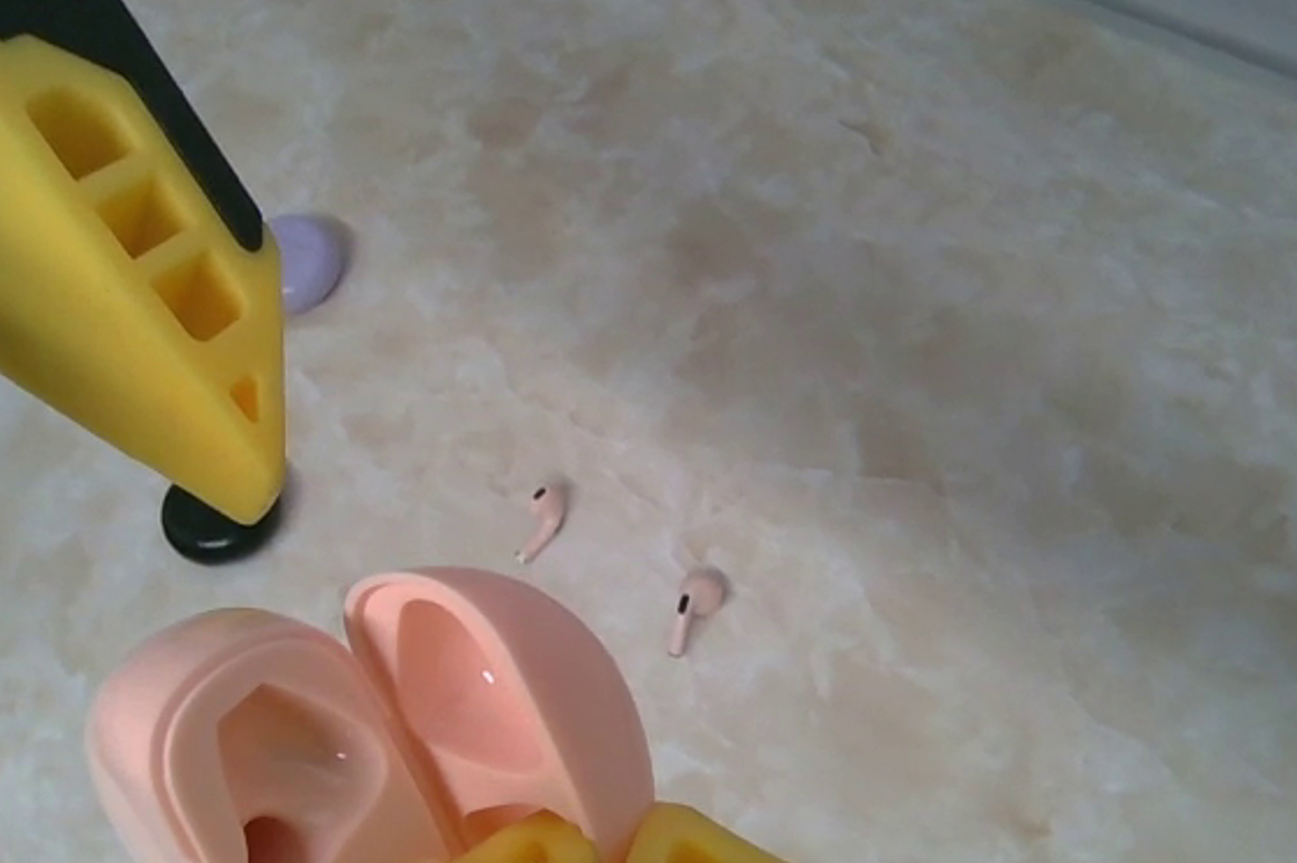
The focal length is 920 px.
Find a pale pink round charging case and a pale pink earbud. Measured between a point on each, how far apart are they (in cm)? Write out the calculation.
Pale pink round charging case: at (288, 773), depth ≈ 8.1 cm
Pale pink earbud: at (551, 504), depth ≈ 36.7 cm
Gap in the image plane ≈ 2.8 cm
Depth gap = 36.7 − 8.1 = 28.6 cm
Distance = √(gap in the image plane² + depth gap²) = √(2.8² + 28.6²) = 28.7 cm
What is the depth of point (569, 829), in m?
0.085
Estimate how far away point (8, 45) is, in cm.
10.7
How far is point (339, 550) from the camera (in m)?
0.383
